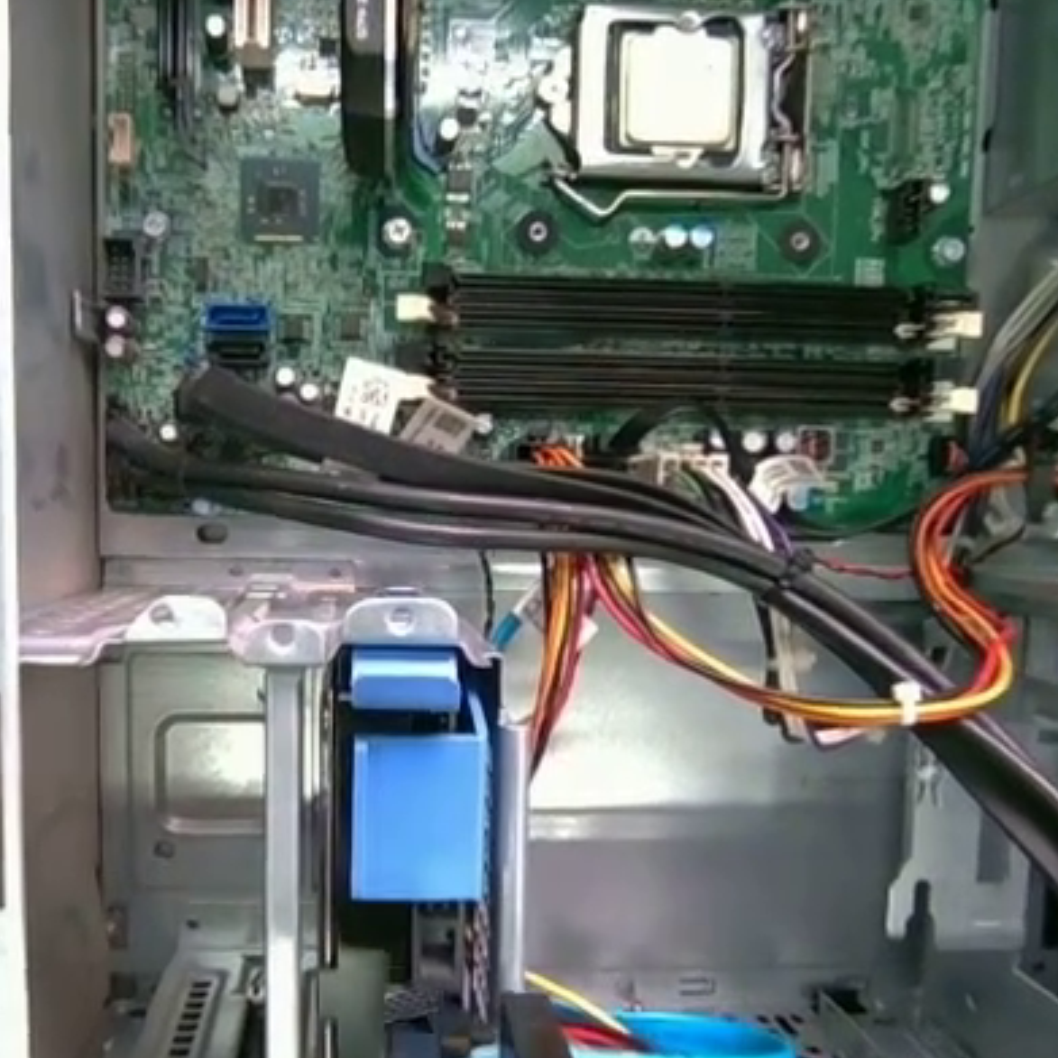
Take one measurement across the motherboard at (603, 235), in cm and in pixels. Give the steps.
Real span ≈ 24.3 cm
Opposite edges: (107, 231), (967, 238)
Apparent span = √((967 - 107)² + (238 - 231)²) = 860 px
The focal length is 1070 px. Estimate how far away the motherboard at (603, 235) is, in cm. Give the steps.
Distance from the camera = focal length · real span / apparent span = 1070 · 24.3 / 860 = 30.2 cm
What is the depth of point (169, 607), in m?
0.162
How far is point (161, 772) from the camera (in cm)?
32.0
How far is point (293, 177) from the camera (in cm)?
29.2
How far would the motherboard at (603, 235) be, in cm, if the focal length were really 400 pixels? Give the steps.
Distance from the camera = focal length · real span / apparent span = 400 · 24.3 / 860 = 11.3 cm
